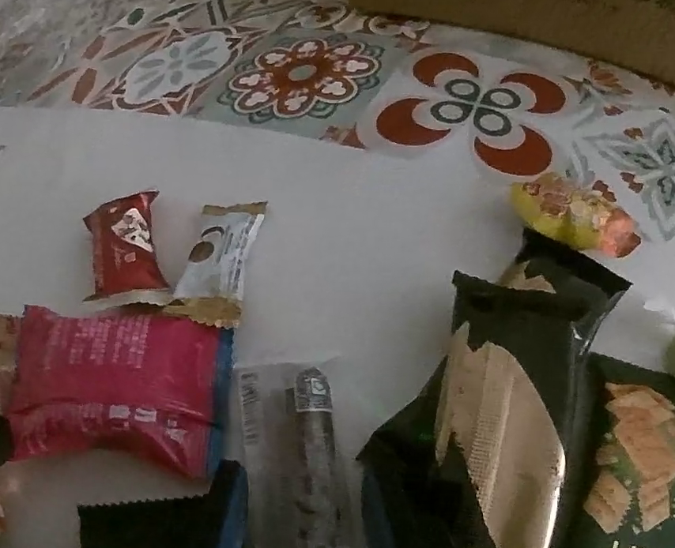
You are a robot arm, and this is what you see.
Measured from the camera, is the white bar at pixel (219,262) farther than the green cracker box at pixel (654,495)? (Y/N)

Y

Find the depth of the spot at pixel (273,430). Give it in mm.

122 millimeters

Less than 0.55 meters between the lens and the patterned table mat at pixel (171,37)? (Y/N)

Y

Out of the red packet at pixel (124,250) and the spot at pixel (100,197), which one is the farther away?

the spot at pixel (100,197)

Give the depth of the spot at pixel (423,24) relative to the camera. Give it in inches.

10.1 inches

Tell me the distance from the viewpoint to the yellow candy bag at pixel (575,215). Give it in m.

0.143 meters

